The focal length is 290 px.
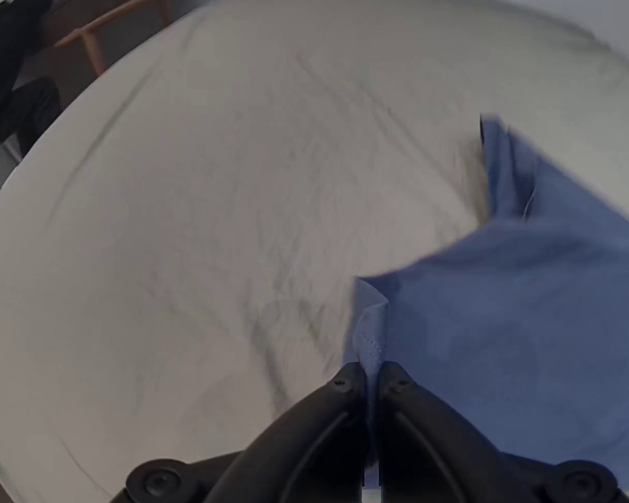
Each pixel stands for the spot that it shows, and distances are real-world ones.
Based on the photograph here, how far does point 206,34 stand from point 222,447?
0.672 metres

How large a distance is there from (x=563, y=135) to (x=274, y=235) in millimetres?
348

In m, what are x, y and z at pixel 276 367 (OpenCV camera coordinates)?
(-0.024, 0.069, 0.167)

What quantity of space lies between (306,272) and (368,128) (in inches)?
6.19

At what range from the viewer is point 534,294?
15.2 centimetres

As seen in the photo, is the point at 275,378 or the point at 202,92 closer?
the point at 275,378

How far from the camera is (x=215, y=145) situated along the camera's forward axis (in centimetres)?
27.0

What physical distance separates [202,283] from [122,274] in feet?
0.260

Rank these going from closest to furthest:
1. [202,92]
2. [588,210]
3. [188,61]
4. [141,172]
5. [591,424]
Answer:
[591,424] → [588,210] → [141,172] → [202,92] → [188,61]

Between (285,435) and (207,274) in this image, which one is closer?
(285,435)

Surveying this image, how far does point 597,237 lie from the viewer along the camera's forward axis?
15.7 cm

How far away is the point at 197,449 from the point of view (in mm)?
145

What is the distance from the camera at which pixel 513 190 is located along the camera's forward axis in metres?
0.190

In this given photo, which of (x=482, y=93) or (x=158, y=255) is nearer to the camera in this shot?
(x=158, y=255)

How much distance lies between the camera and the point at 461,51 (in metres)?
0.355

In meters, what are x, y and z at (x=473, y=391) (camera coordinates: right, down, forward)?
(0.083, 0.079, 0.132)

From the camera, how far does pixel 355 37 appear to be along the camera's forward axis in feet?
1.272

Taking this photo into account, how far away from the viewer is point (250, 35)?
43.4cm

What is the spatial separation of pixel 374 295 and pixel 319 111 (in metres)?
0.203

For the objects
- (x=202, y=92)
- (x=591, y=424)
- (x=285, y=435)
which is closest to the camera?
(x=285, y=435)

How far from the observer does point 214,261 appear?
0.675 ft

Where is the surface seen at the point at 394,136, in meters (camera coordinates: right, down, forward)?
(0.072, -0.108, 0.252)

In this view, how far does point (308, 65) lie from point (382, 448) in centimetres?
40.5
